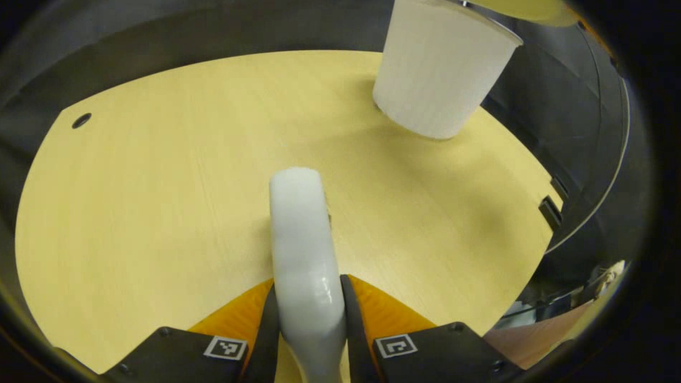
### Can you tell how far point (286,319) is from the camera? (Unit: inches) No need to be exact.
4in

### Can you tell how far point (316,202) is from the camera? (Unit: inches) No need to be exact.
6in

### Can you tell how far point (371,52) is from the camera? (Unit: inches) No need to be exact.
27in

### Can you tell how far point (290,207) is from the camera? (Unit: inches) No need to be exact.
6in

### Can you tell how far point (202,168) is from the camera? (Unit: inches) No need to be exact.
10in

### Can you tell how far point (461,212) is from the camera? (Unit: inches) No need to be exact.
13in

